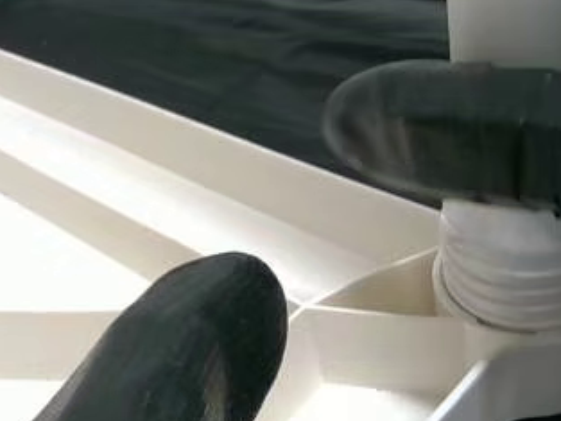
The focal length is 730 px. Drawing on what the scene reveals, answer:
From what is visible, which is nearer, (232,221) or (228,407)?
(228,407)

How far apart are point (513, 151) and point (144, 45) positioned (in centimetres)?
31.9

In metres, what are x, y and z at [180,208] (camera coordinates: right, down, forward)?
(-0.036, -0.001, 0.273)

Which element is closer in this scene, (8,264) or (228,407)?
(228,407)

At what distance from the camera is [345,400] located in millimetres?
189

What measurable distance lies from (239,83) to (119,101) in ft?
0.223

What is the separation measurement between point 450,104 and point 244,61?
25.0 cm

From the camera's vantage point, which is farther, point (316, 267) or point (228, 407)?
point (316, 267)

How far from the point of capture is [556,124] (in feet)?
0.369

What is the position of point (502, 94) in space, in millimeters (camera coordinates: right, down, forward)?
(39, -20, 122)

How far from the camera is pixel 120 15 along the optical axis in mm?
451

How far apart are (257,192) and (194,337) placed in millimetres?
182

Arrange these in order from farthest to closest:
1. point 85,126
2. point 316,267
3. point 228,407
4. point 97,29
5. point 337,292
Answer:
point 97,29 → point 85,126 → point 316,267 → point 337,292 → point 228,407

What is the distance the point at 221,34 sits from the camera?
399mm

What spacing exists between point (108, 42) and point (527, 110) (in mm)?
341

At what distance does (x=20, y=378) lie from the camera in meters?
0.217

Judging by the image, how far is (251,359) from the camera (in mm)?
89

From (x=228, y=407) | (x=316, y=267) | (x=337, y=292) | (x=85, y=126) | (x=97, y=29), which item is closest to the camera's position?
(x=228, y=407)

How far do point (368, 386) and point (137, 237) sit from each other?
0.308ft

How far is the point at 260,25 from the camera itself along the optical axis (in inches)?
15.70

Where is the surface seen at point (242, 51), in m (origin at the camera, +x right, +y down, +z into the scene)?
(-0.018, -0.081, 0.377)

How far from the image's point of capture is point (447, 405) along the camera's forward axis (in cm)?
15.0

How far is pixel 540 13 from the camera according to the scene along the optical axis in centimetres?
12.4
